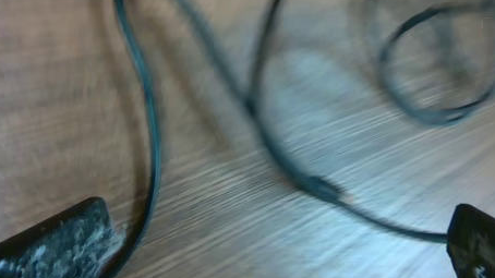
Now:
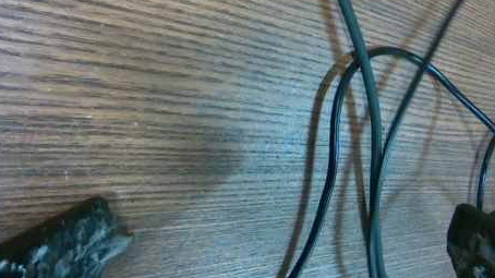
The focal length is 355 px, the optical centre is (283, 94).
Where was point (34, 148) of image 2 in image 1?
out of view
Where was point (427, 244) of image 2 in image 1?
[331, 119]
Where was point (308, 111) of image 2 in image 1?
[91, 26]
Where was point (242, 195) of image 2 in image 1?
[44, 132]
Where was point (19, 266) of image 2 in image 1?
on the gripper
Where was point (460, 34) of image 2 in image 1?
out of view
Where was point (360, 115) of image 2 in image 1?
[168, 12]
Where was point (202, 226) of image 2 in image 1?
[4, 176]
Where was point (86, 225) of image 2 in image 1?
on the gripper
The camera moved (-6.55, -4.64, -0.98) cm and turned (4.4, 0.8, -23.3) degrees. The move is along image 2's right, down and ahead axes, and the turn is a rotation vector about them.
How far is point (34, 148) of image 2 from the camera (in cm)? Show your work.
In image 1: out of view, so can't triangulate
Estimated depth: about 8.8 cm
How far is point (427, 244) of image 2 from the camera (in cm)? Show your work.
In image 1: (331, 119)
Lens distortion: small
With the camera's turn undone = (331, 119) rotated by (-4.4, -0.8, 23.3) degrees = (307, 162)
Disparity in x = 307 - 427 = -120 px
Pixels from centre = 307 - 283 = 24 px
Depth = (focal length * move right - pixels from centre * move ahead) / disparity = (355 * (-6.55) - 24 * (-0.98)) / (-120) = (-2325.25 - (-23.52)) / (-120) = -2301.73 / (-120) = 19.2 cm
